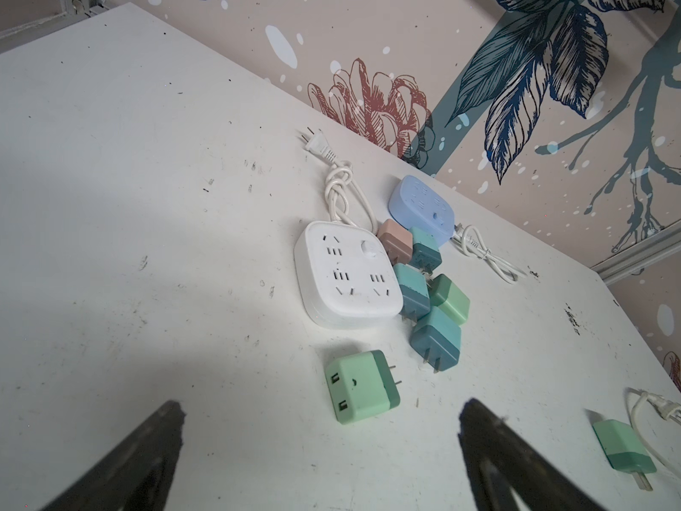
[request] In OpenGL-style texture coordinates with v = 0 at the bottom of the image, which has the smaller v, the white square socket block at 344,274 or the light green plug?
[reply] The light green plug.
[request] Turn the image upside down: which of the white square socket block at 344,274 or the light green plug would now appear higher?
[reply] The light green plug.
